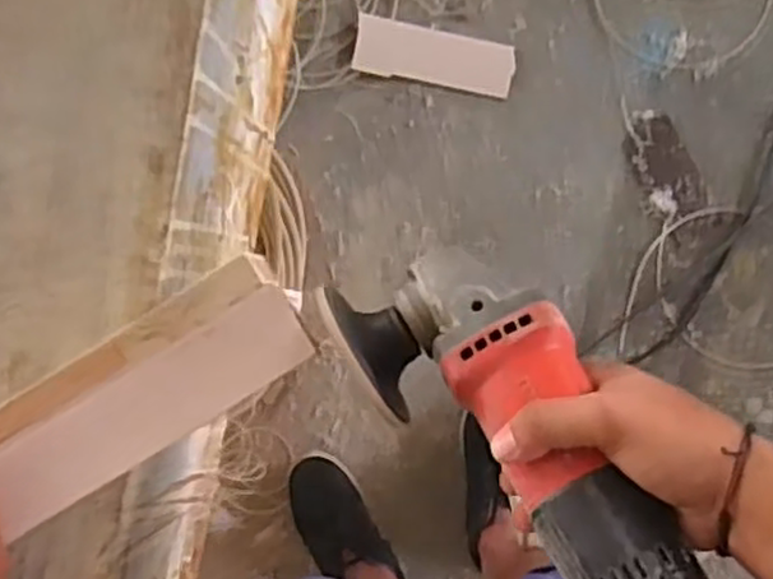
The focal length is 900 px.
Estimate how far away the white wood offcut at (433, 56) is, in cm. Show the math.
Endpoints: (355, 40), (514, 75)
Actual span ~ 23.1 cm
Span in the image = sqrt((514 - 355)**2 + (75 - 40)**2) = 163 px
Distance from the camera = focal length * actual span / span in the image = 900 * 23.1 / 163 = 127.5 cm
